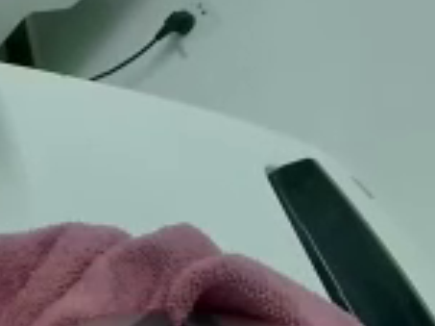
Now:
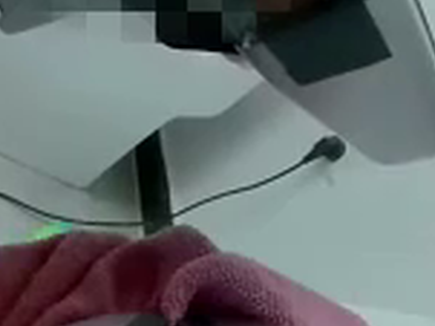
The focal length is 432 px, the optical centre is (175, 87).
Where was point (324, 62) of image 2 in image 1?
moved
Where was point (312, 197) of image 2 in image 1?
[169, 74]
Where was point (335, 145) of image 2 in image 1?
[184, 19]
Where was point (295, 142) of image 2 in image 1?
[150, 23]
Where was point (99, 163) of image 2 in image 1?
out of view
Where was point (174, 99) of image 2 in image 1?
out of view
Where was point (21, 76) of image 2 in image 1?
out of view
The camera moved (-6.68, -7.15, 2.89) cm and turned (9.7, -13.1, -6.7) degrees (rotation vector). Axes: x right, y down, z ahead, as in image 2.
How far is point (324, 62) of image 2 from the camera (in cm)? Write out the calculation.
Match in image 1: it moved, so can't triangulate
Depth: about 9.9 cm
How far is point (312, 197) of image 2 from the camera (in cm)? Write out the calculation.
Match in image 1: (169, 74)
Lens distortion: too large to triangulate
Depth: about 62.2 cm
